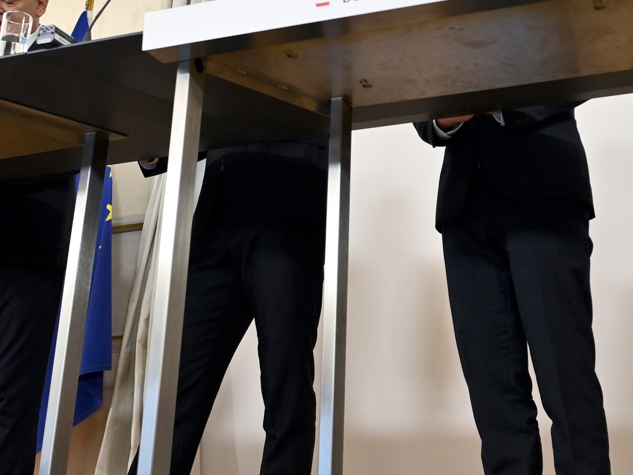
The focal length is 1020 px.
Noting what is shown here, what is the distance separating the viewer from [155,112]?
173 centimetres

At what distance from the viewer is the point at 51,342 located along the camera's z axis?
2086 millimetres

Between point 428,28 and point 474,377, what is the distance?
571mm

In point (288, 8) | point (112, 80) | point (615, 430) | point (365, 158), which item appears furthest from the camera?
point (365, 158)

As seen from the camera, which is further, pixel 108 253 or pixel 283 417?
pixel 108 253

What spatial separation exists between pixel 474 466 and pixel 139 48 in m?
1.45

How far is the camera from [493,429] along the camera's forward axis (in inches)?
61.4

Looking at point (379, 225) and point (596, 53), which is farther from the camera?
point (379, 225)

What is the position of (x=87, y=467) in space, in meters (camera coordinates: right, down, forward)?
(-0.65, 0.66, 2.95)

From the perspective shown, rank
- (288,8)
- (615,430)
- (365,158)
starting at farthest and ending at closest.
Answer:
(365,158) → (615,430) → (288,8)

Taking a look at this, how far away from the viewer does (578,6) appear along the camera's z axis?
1.27 meters

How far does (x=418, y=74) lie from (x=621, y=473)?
49.8 inches

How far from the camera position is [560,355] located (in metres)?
1.54

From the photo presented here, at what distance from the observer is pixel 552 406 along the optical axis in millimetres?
1525

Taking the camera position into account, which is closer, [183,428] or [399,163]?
[183,428]

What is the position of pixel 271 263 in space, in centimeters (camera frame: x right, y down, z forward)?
(-8, 4, 176)

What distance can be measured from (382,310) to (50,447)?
1179mm

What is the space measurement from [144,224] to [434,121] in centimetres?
144

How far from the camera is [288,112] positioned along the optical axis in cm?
169

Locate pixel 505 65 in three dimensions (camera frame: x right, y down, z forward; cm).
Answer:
(27, -25, 145)

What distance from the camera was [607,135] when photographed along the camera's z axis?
2571 millimetres

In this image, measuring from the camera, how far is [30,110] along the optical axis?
1741 mm

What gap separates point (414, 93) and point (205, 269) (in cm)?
50
